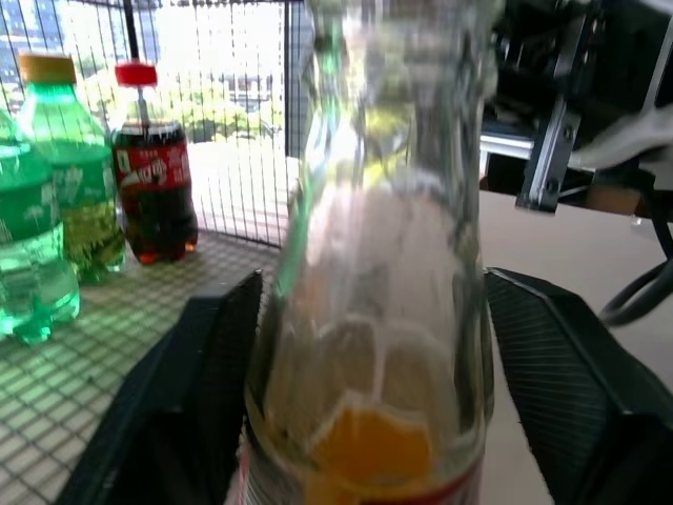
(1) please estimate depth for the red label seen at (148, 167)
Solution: About 31 centimetres from the camera.
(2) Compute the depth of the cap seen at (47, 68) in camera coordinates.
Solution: It's 26 centimetres away.
